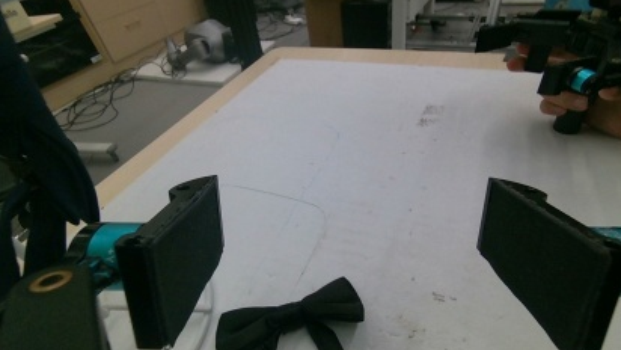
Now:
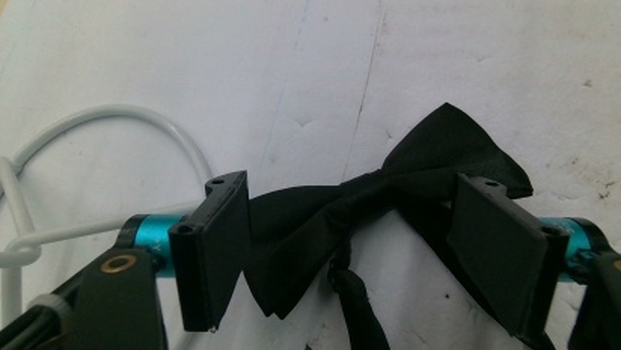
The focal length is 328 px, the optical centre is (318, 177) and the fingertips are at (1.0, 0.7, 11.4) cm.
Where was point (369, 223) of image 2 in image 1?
[290, 332]
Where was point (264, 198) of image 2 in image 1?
[237, 310]
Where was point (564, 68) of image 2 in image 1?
[403, 270]
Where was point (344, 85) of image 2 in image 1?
[297, 260]
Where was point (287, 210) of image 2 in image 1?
[247, 316]
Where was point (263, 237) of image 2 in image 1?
[228, 330]
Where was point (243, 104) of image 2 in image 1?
[242, 260]
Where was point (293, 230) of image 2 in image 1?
[247, 326]
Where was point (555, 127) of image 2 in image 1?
[394, 298]
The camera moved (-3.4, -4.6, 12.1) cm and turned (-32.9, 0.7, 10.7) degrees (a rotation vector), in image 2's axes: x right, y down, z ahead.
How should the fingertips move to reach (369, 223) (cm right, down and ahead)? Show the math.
In image 1: (290, 332)
Lens distortion: small
Corrected for the turn = (290, 332) rotated by (32.9, -0.7, -10.7) degrees = (298, 137)
Disparity in y = 137 − 223 = -86 px
Pixels from centre = 137 − 177 = -40 px
Depth = (focal length × move down − pixels from centre × move ahead) / disparity = (328 × (-4.6) − (-40) × 12.1) / (-86) = (-1508.8 − (-484)) / (-86) = -1024.8 / (-86) = 11.9 cm
Right of the camera = (x − centre x) × depth / focal length = (369 − 318) × 11.9 / 328 = 1.9 cm
Down from the camera = (y − centre y) × depth / focal length = (223 − 177) × 11.9 / 328 = 1.7 cm
From the fingertips = (right, down, depth) − fingertips = (1.9, 1.7, 11.9) − (1.0, 0.7, 11.4) = (0.9, 1.0, 0.5) cm
Would closing now pinch that exact spot? maybe
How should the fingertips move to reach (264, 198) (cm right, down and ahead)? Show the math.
In image 1: (237, 310)
Lens distortion: small
Corrected for the turn = (237, 310) rotated by (32.9, -0.7, -10.7) degrees = (245, 128)
Disparity in y = 128 − 198 = -70 px
Pixels from centre = 128 − 177 = -49 px
Depth = (focal length × move down − pixels from centre × move ahead) / disparity = (328 × (-4.6) − (-49) × 12.1) / (-70) = (-1508.8 − (-592.9)) / (-70) = -915.9 / (-70) = 13.1 cm
Right of the camera = (x − centre x) × depth / focal length = (264 − 318) × 13.1 / 328 = -2.2 cm
Down from the camera = (y − centre y) × depth / focal length = (198 − 177) × 13.1 / 328 = 0.8 cm
From the fingertips = (right, down, depth) − fingertips = (-2.2, 0.8, 13.1) − (1.0, 0.7, 11.4) = (-3.2, 0.1, 1.7) cm
Would closing now pinch that exact spot? no
